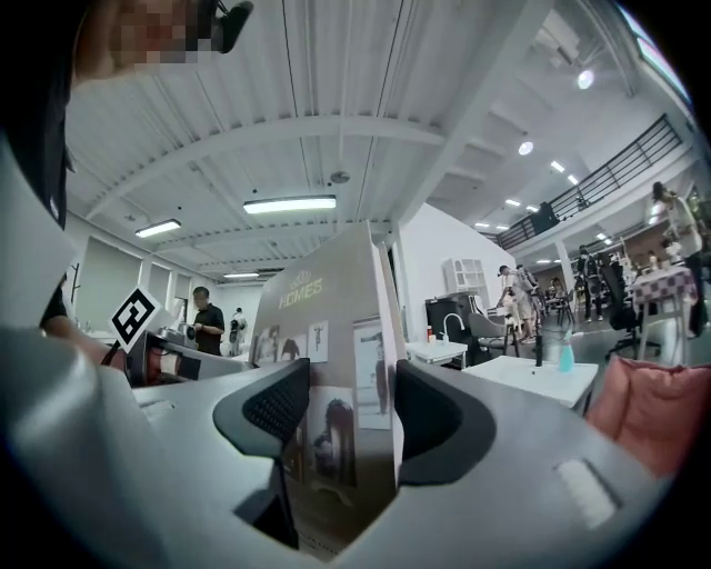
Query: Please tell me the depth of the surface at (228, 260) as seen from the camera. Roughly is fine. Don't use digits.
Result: Fourteen feet.
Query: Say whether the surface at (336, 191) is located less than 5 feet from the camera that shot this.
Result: No.
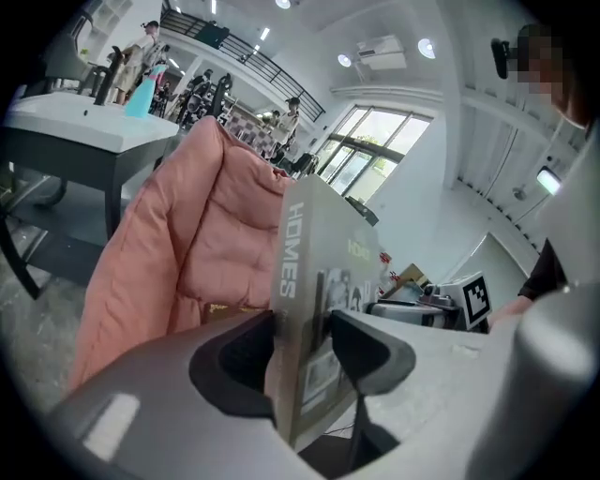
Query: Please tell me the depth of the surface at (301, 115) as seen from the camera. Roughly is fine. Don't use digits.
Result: Fifteen feet.
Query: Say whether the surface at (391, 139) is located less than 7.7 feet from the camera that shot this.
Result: No.
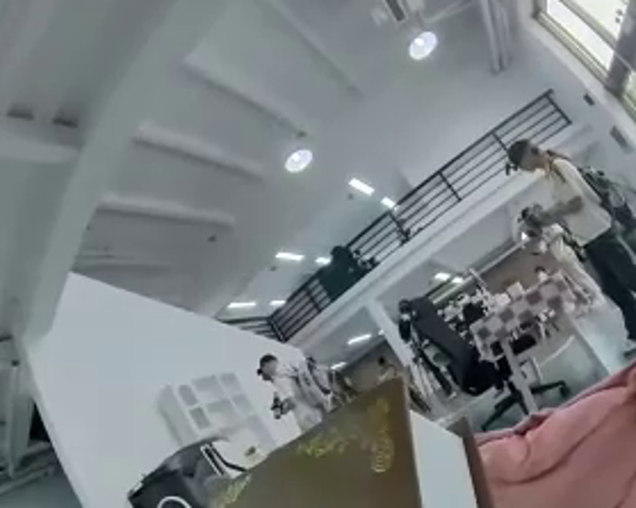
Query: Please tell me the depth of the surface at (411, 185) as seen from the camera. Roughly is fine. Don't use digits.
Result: Twenty-two feet.
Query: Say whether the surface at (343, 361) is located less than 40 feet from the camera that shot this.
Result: Yes.
